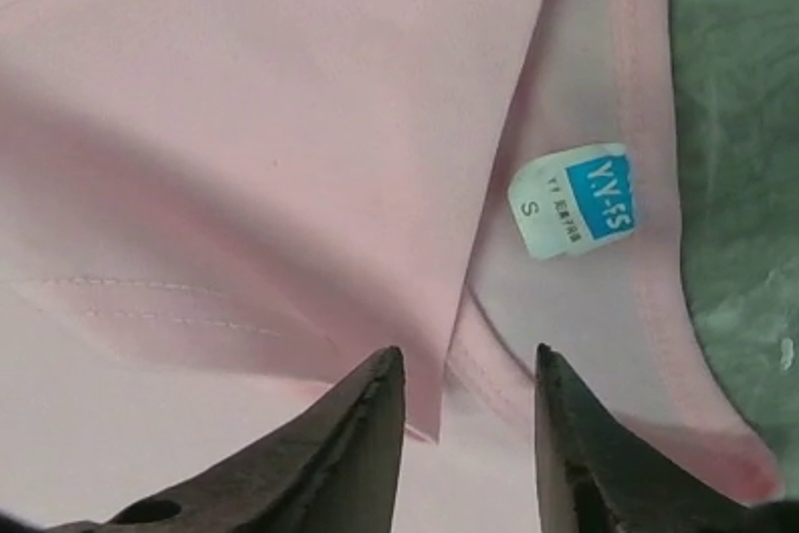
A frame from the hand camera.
To be level with the small blue label, the gripper must still advance 0.057 m.
Along the gripper's pointing direction, the fabric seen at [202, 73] lies ahead of the fingertips by 0.072 m.
To line up with the small blue label, the gripper must shift right.
Laterally, the fabric lies away from the gripper tips by 0.063 m left.
